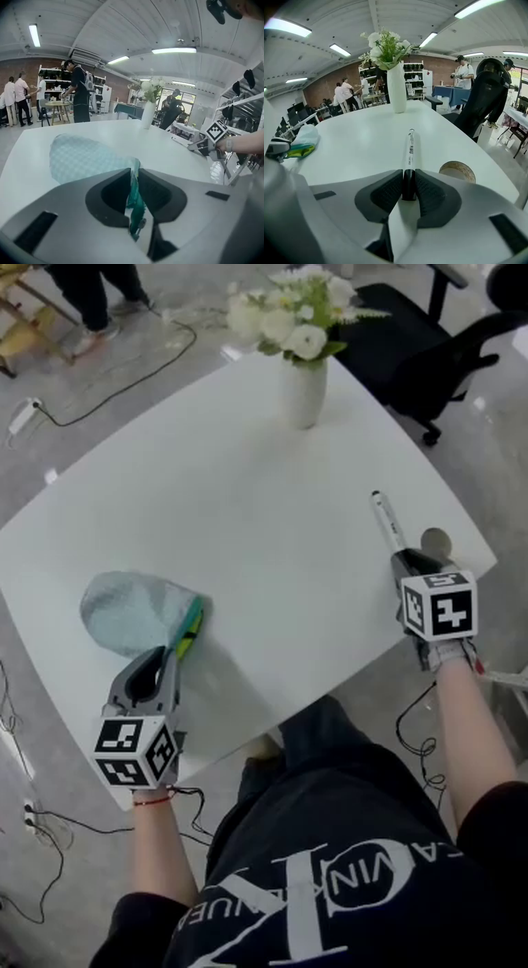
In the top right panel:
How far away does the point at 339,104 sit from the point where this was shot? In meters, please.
About 3.401 meters.
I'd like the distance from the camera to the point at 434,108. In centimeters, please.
About 67.0 centimeters.
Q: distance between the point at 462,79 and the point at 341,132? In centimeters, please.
About 245.4 centimeters.
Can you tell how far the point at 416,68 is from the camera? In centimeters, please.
About 309.2 centimeters.
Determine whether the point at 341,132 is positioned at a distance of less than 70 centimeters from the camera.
Yes.
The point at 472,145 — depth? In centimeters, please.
About 11.6 centimeters.
